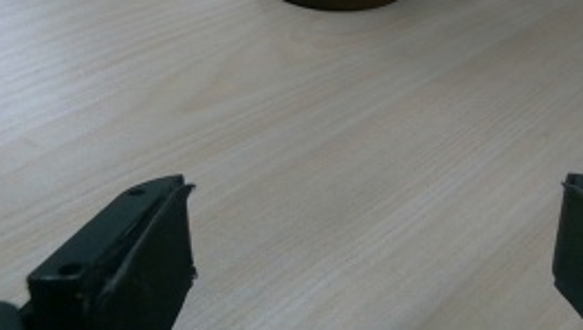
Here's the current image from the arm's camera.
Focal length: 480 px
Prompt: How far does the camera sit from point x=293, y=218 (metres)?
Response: About 0.176 metres.

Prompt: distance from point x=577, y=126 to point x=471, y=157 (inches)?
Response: Estimated: 2.3 inches.

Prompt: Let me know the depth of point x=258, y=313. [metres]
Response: Somewhere near 0.151 metres.

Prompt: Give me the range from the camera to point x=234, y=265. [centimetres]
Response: Close to 16.3 centimetres.

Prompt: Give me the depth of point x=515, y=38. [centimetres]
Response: I'd estimate 25.9 centimetres.

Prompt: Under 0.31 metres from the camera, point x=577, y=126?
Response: Yes.

